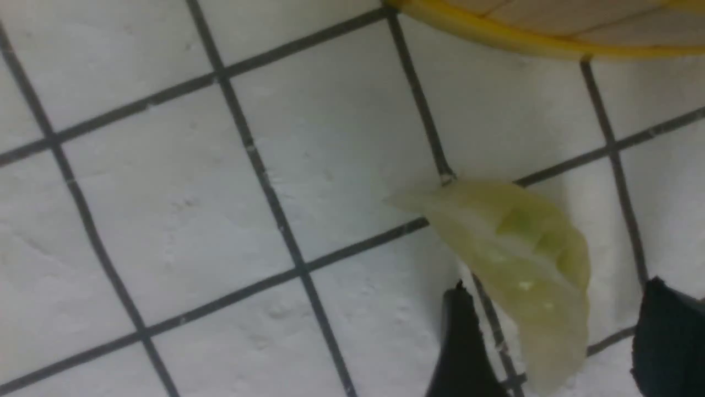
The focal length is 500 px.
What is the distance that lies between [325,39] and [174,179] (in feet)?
0.16

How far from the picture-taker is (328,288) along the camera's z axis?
4.94 inches

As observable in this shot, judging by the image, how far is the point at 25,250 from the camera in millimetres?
118

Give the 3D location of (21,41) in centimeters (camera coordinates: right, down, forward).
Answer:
(-7.7, -3.8, 11.3)

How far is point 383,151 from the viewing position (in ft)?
0.40

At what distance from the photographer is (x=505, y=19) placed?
4.01 inches

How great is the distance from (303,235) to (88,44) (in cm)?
6.5

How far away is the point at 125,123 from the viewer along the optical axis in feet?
0.38

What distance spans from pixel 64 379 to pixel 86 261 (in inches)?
1.19

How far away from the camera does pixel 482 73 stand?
0.400 ft

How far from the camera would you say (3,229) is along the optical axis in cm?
11.7

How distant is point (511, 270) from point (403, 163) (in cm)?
3.6

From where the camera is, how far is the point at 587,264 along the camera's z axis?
11.9 cm

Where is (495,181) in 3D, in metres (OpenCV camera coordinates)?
(0.033, -0.006, 0.125)

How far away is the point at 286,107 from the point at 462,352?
0.07m

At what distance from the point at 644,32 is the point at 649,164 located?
4.6cm

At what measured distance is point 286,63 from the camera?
11.8 centimetres

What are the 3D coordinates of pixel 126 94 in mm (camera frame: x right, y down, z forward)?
(-55, -26, 116)
